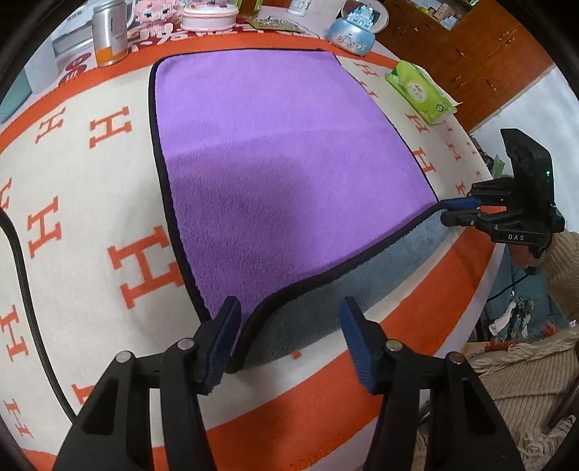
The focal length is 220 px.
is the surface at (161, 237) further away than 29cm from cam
no
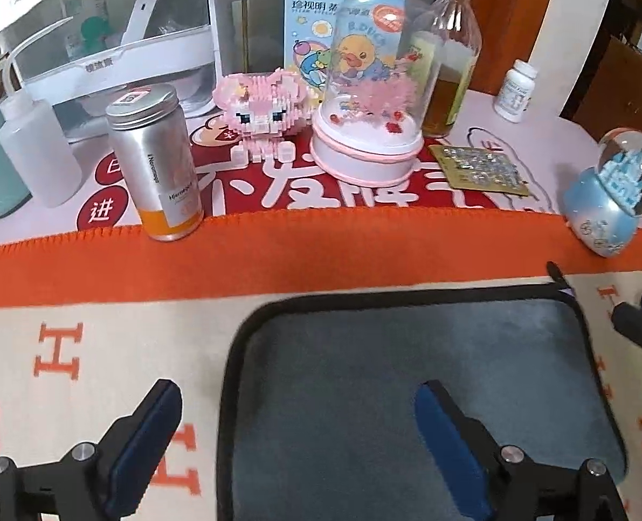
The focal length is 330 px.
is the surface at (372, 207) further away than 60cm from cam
no
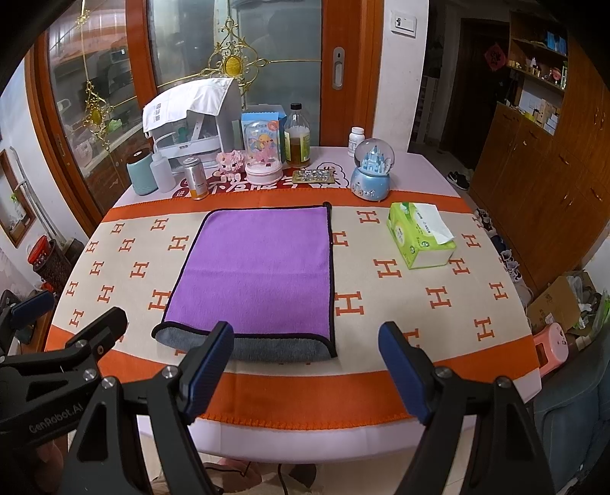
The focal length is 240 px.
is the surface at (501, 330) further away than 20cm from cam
yes
